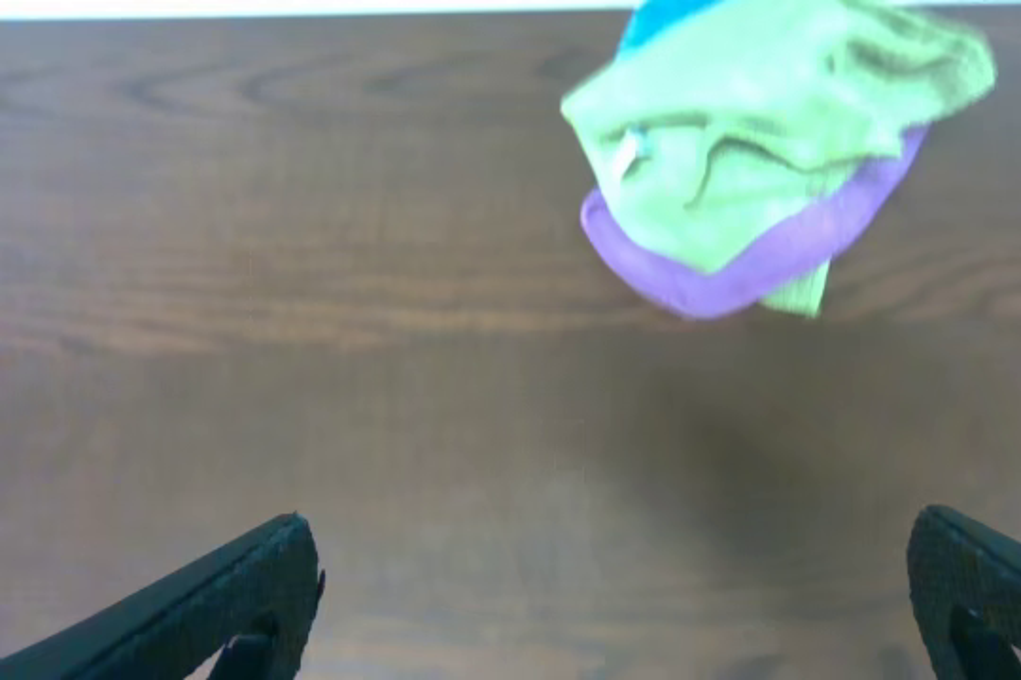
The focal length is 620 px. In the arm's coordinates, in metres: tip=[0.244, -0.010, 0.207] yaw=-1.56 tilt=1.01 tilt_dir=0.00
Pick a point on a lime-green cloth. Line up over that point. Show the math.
Lime-green cloth: pixel (776, 93)
Where the gripper would land: (591, 678)
Gap right in the picture ≈ 0.096 m
Gap up in the picture ≈ 0.275 m
Picture right, in the arm's axes = (cos(yaw), sin(yaw)) = (cos(-1.56), sin(-1.56)) = (0.011, -1.000)
Picture up, in the arm's axes = (-sin(yaw), cos(yaw)) = (1.000, 0.011)
Move = gap right * picture right + gap up * picture up = 0.096 * (0.011, -1.000) + 0.275 * (1.000, 0.011) = (0.276, -0.093) m
Goal = tip + move = (0.244, -0.010) + (0.276, -0.093) = (0.520, -0.103) m
Distance to move = sqrt(0.276^2 + (-0.093)^2) = 0.291 m
Lined up already (within 0.02 m)? 0.291 >= 0.02, so no
